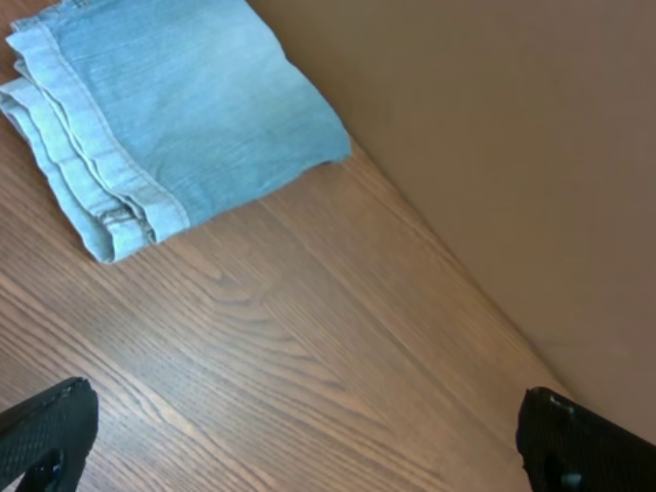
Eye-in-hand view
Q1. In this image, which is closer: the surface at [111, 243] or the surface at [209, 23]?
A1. The surface at [111, 243] is closer to the camera.

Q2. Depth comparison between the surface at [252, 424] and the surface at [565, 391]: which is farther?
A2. Probably the surface at [565, 391].

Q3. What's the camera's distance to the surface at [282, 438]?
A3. It's about 43.4 cm away.

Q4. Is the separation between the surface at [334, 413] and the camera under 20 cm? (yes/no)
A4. No.

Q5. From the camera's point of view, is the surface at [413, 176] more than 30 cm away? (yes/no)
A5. Yes.

